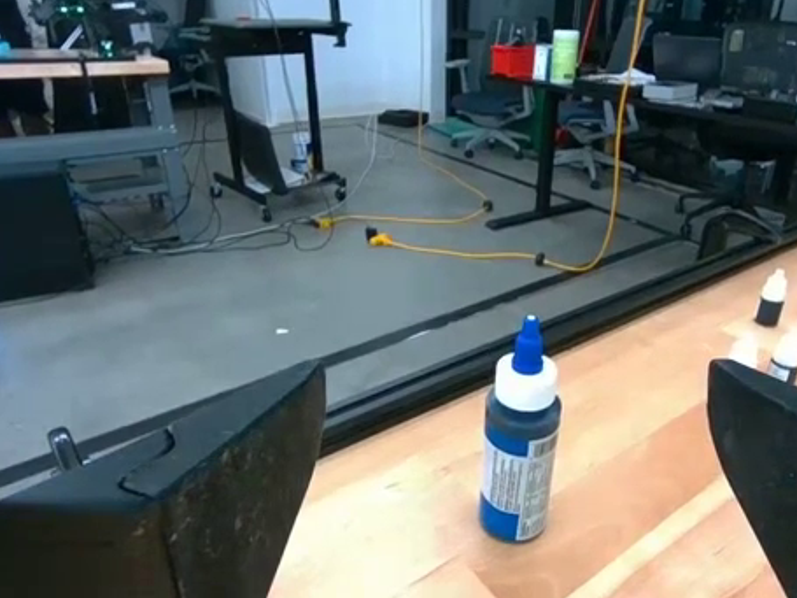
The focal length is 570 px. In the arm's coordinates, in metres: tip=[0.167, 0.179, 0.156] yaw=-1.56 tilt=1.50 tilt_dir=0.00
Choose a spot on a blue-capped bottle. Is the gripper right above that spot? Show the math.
Blue-capped bottle: at (522, 404)
Going straight down, the gripper lands: below the picture
Offset right in the picture ≈ 0.018 m
Offset up in the picture ≈ 0.111 m
Picture right, in the arm's axes = (cos(yaw), sin(yaw)) = (cos(-1.56), sin(-1.56)) = (0.011, -1.000)
Picture up, in the arm's axes = (-sin(yaw), cos(yaw)) = (1.000, 0.011)
Move = offset right · picture right + offset up · picture up = 0.018 · (0.011, -1.000) + 0.111 · (1.000, 0.011) = (0.111, -0.017) m
Target = tip + move = (0.167, 0.179) + (0.111, -0.017) = (0.278, 0.162) m
Distance to move = √(0.111² + (-0.017)²) = 0.112 m
Lined up (within 0.02 m)? 0.112 ≥ 0.02, so no
